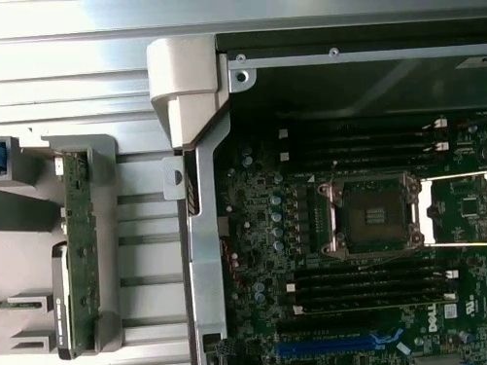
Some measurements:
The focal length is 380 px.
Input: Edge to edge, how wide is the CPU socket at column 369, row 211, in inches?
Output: 3.3 inches
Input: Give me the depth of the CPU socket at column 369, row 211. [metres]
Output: 0.353 metres
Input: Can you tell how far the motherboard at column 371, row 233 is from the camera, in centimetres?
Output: 35.3 centimetres
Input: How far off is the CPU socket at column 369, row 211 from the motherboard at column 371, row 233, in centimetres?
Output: 2.0 centimetres
